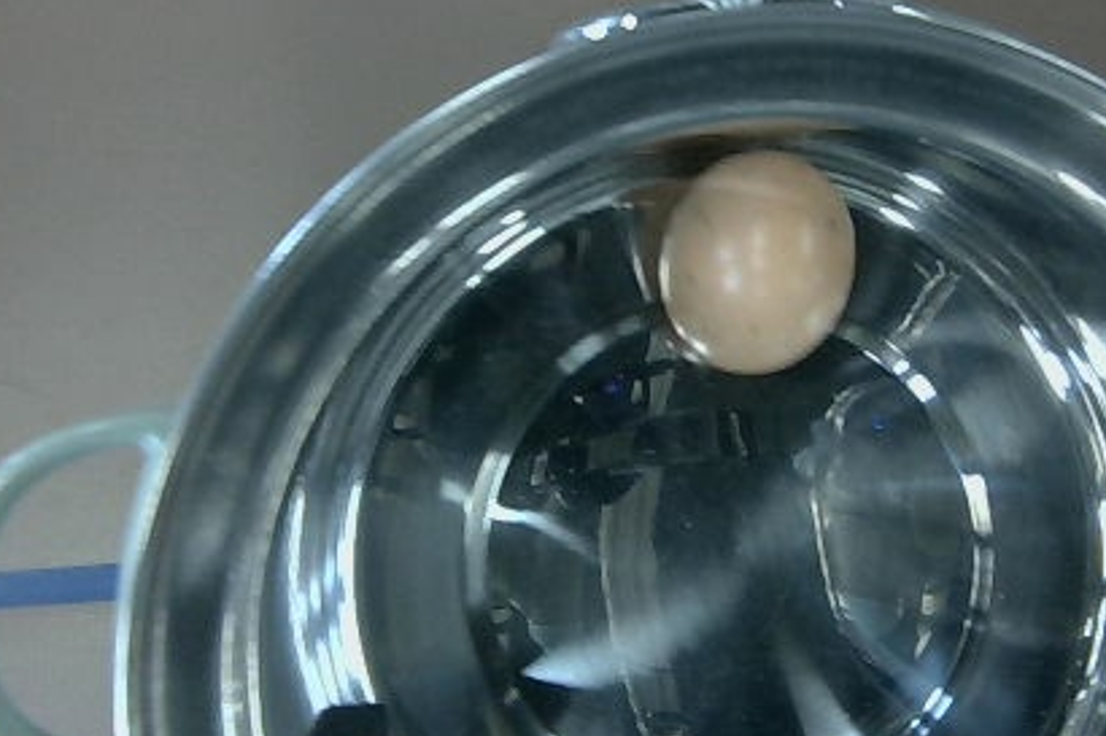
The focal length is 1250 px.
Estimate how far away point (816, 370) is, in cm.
31.9
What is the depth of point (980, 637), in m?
0.318
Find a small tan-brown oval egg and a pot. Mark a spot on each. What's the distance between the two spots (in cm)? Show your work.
Small tan-brown oval egg: pixel (753, 273), depth ≈ 28.0 cm
Pot: pixel (791, 640), depth ≈ 31.8 cm
Difference across the image ≈ 9.5 cm
Depth difference = 31.8 - 28.0 = 3.8 cm
Distance = √(difference across the image² + depth difference²) = √(9.5² + 3.8²) = 10.2 cm
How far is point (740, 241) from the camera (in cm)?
27.8
